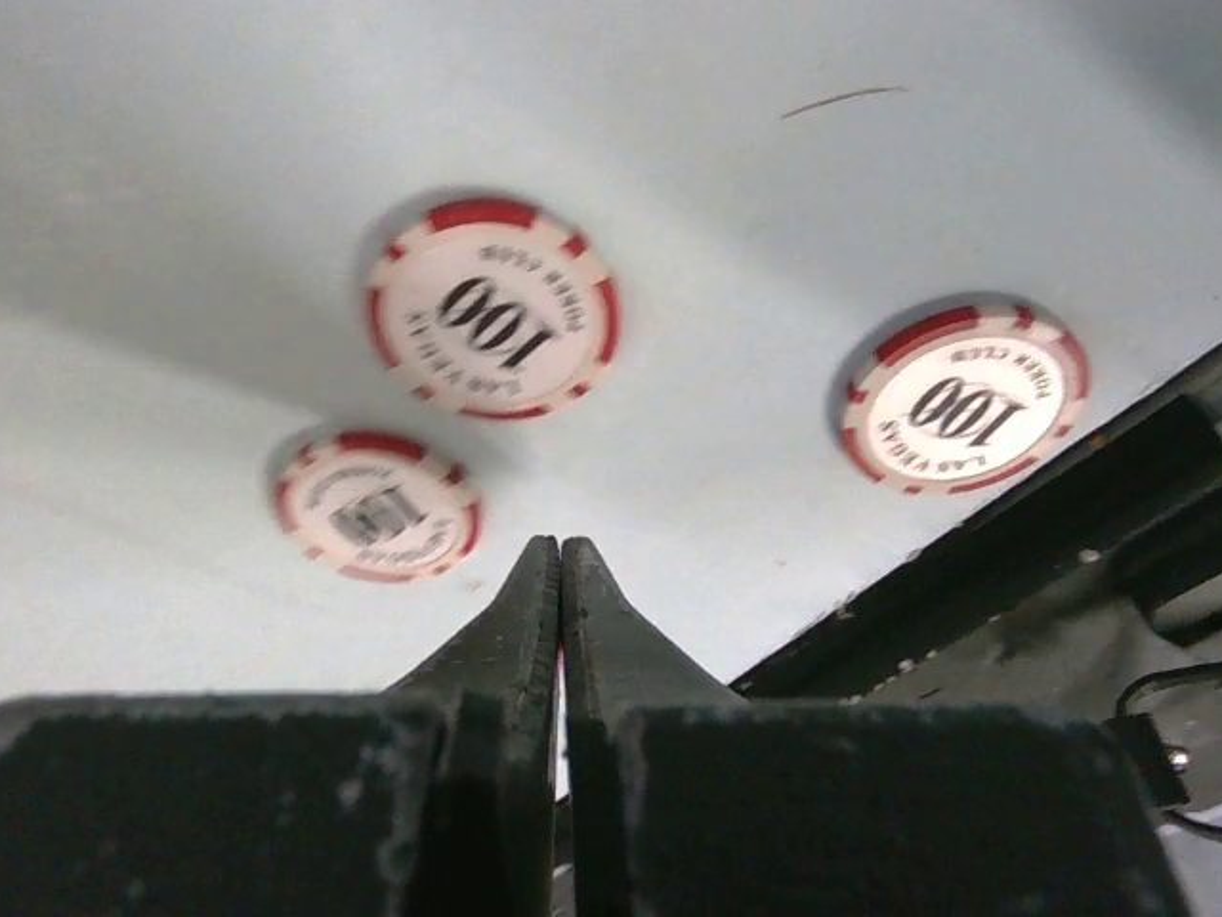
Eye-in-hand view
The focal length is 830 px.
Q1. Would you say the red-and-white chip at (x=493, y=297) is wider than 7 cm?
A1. No.

